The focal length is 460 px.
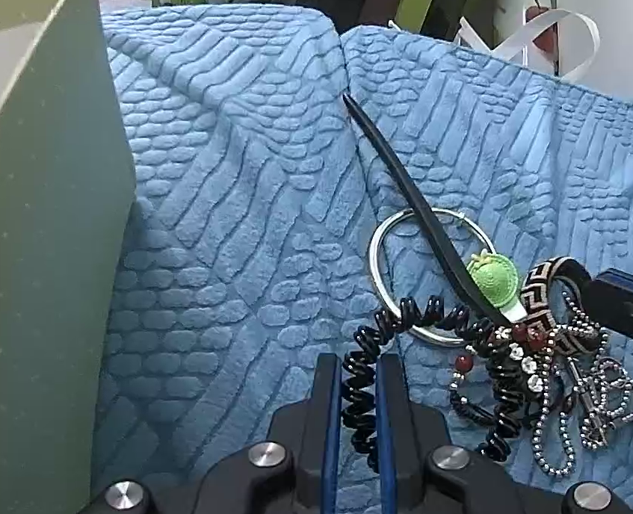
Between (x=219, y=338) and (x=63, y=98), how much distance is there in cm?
10.1

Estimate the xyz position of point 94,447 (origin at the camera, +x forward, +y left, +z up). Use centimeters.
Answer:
(13.9, 8.0, -6.7)

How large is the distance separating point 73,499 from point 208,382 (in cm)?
6.6

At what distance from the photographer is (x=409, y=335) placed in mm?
178

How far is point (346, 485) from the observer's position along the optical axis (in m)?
0.15

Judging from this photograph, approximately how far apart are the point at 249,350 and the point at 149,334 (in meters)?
0.04

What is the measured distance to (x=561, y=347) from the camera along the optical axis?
0.574 ft

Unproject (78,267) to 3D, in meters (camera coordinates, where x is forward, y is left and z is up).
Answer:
(0.125, 0.071, -0.003)

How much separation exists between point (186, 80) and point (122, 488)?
20.1 centimetres

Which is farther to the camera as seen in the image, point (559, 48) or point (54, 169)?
point (559, 48)

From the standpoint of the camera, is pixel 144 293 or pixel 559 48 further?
pixel 559 48

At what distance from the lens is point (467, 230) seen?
21.1cm

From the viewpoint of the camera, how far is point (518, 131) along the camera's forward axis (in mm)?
265

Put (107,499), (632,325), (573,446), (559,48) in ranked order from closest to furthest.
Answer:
(107,499), (632,325), (573,446), (559,48)

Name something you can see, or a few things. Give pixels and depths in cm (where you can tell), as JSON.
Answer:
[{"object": "silver hoop", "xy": [391, 273]}, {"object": "ball chain", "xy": [555, 422]}, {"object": "green charm", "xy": [492, 276], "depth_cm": 18.8}, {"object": "patterned band", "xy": [549, 281]}, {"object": "blue quilted cover", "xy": [228, 175], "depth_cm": 20.4}, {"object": "black hair stick", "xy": [422, 214], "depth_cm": 20.0}]

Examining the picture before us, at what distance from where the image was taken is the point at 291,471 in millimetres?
78

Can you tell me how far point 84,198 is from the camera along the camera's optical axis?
0.407 feet

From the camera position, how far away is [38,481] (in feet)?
0.29
